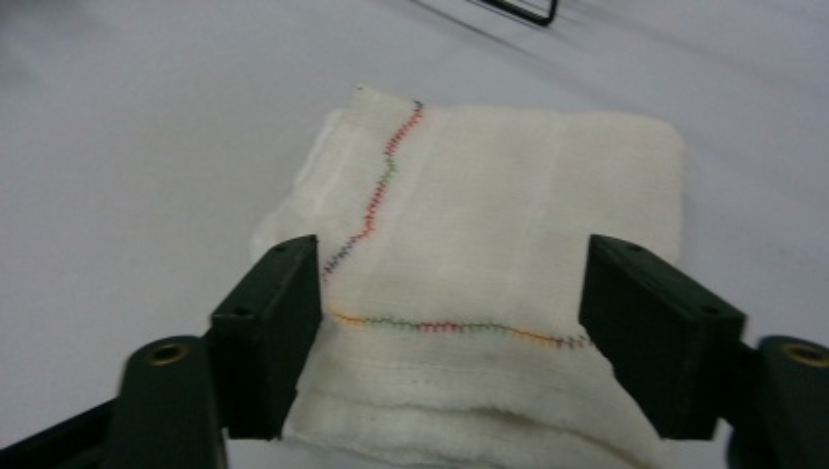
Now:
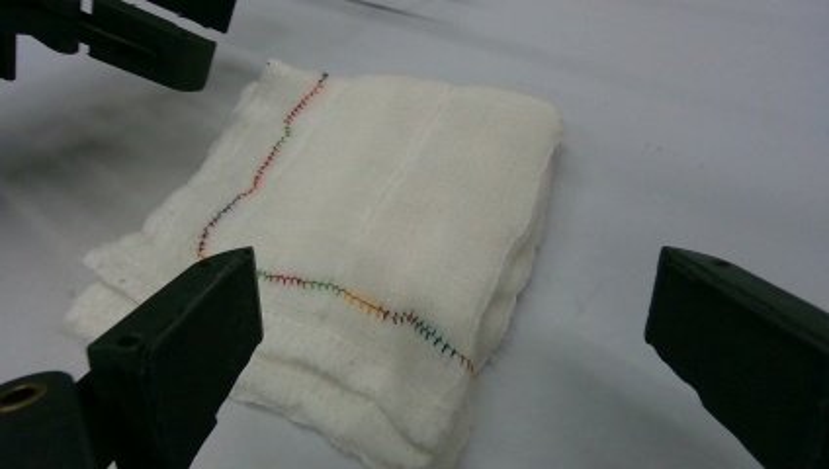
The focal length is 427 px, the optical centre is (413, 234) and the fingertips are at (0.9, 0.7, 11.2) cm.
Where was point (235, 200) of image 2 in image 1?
[350, 243]
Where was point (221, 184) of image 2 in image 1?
[328, 221]
